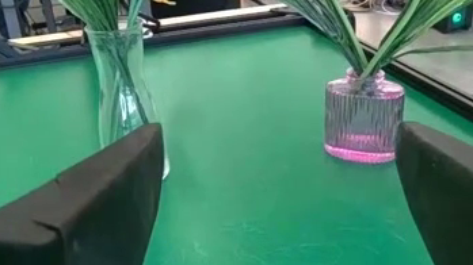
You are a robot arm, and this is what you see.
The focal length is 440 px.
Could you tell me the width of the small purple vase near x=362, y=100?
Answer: roughly 6.6 centimeters
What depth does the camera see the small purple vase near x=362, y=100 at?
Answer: roughly 38.0 centimeters
